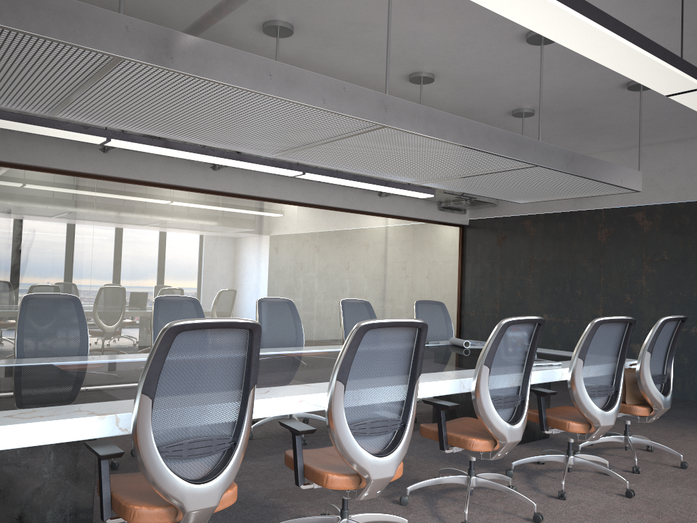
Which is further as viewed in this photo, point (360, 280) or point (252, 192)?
point (360, 280)

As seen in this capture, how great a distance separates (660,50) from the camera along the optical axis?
299 centimetres

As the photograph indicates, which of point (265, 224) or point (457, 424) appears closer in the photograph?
point (457, 424)

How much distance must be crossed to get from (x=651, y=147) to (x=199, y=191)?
607 cm

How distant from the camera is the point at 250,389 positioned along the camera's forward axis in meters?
2.40

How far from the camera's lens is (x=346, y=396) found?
8.86 ft

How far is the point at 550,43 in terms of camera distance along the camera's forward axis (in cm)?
487

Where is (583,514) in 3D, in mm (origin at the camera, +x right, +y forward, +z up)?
(1387, 3561, -1492)

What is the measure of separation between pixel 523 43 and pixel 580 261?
477cm

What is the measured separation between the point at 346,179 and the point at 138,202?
2512 mm

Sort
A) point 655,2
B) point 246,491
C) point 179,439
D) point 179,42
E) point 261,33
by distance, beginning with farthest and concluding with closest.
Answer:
1. point 261,33
2. point 655,2
3. point 246,491
4. point 179,42
5. point 179,439

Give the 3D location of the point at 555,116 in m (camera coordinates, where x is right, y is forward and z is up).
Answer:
(2.40, 7.02, 1.69)

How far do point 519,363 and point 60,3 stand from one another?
2998 millimetres

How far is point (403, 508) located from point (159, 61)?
2.78 m

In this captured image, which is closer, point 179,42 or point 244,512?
point 179,42

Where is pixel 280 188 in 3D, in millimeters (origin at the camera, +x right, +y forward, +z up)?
(-932, 8225, 988)

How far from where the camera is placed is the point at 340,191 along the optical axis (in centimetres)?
888

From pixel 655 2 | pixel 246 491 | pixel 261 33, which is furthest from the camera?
pixel 261 33

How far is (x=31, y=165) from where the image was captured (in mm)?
6339

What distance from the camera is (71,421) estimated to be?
231 centimetres

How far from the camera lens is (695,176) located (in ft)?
25.4

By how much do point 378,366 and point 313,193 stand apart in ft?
19.8

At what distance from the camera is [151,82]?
3129 millimetres
